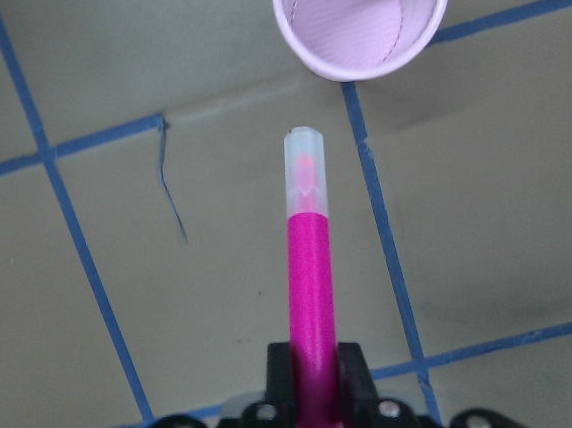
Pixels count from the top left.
I'm checking: pixel (276, 335) further than 30 centimetres from the camera?
Answer: Yes.
Give me the range from the camera to pixel (359, 19). Give it in cm.
Answer: 32.6 centimetres.
what is distance of pixel (93, 394) to the camera
Give it in cm.
Answer: 41.4 centimetres.
Determine the distance from pixel (256, 237) to pixel (431, 277). Give it in cm.
Answer: 14.1 centimetres.
What depth would a depth sensor at the camera report for pixel (139, 78) (cm)?
Answer: 34.9 centimetres.
What is the depth value of pixel (431, 277) (cm)?
Answer: 37.2 centimetres.
how far is it pixel (93, 394) to pixel (562, 278)
Give it in cm.
Answer: 40.1 centimetres.
